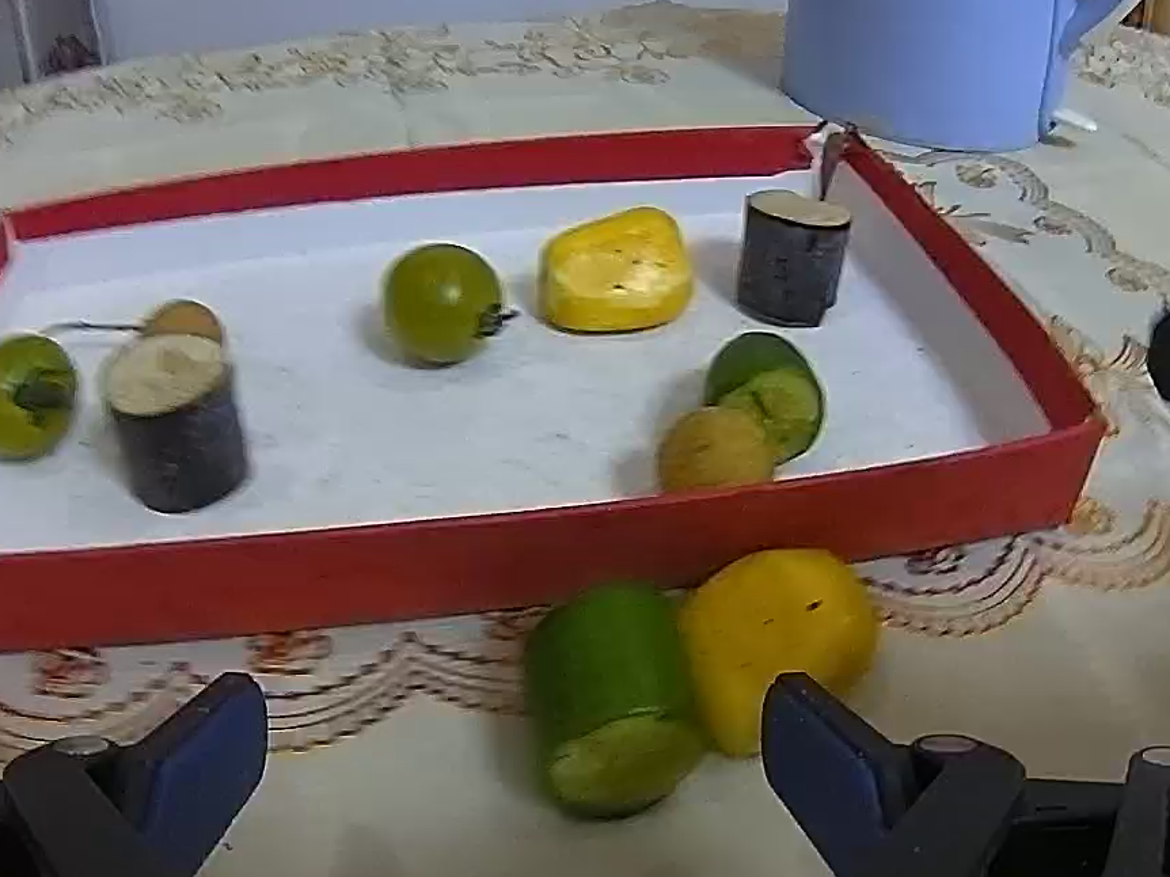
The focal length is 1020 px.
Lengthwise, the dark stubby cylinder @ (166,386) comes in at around 2 in.
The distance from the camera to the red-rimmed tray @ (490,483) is 10 in.
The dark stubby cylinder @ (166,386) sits 9 in from the camera.
